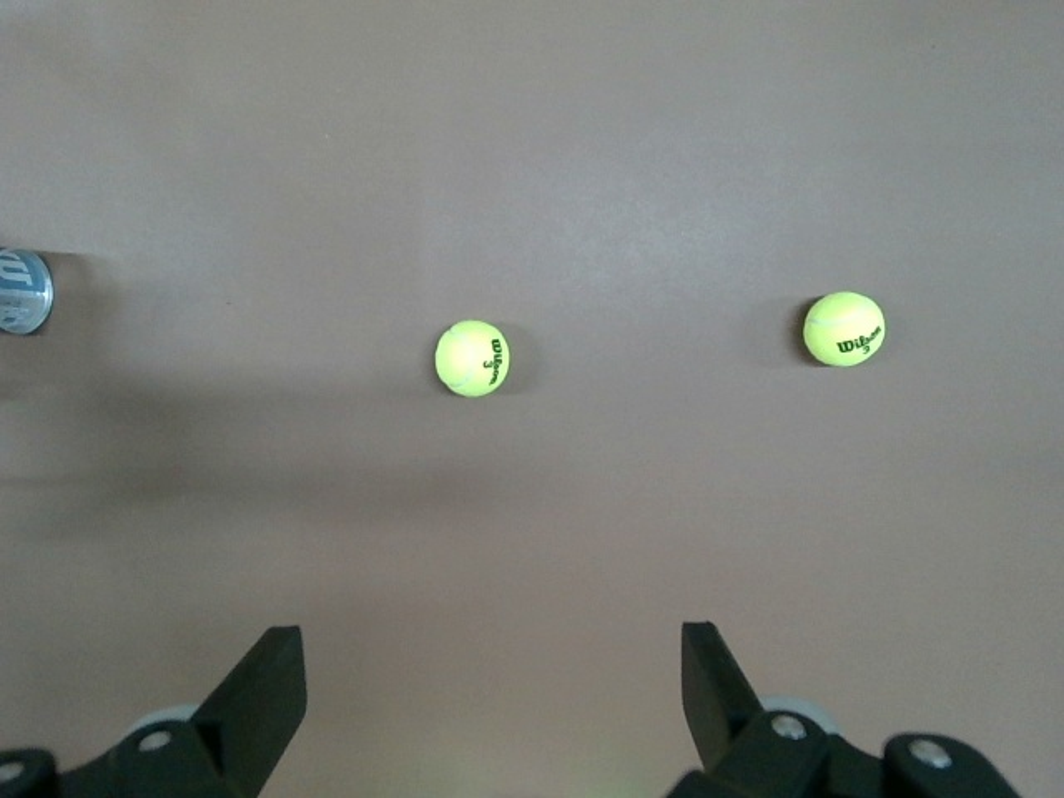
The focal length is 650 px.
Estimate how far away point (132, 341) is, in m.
0.612
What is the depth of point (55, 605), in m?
0.651
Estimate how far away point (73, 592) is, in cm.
65.0
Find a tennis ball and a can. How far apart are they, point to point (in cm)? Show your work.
Tennis ball: pixel (471, 349), depth ~ 55.7 cm
Can: pixel (24, 273), depth ~ 56.1 cm
Offset in the image plane ~ 40.1 cm
Depth offset = 56.1 - 55.7 = 0.4 cm
Total distance = sqrt(offset in the image plane**2 + depth offset**2) = sqrt(40.1**2 + 0.4**2) = 40.1 cm
